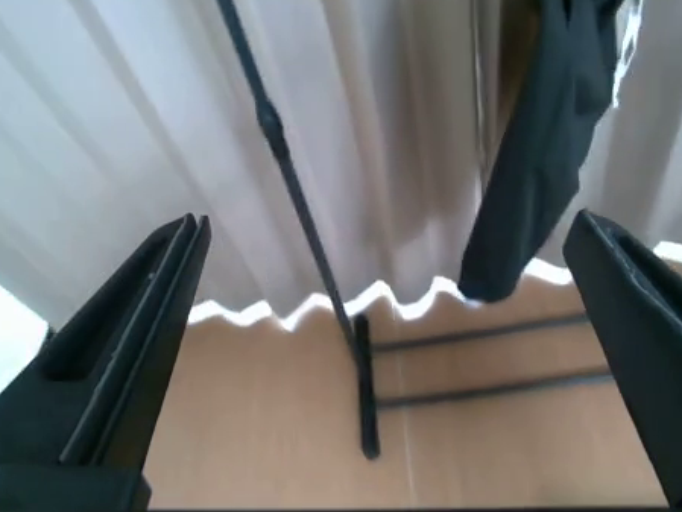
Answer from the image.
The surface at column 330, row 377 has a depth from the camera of 1.40 m.
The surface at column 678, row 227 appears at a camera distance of 1.31 m.
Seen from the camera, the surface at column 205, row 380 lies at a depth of 1.49 m.
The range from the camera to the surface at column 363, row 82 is 0.97 m.
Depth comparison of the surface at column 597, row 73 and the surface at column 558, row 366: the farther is the surface at column 558, row 366.
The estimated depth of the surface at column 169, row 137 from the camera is 1.08 m.
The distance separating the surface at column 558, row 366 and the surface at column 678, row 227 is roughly 0.50 m.
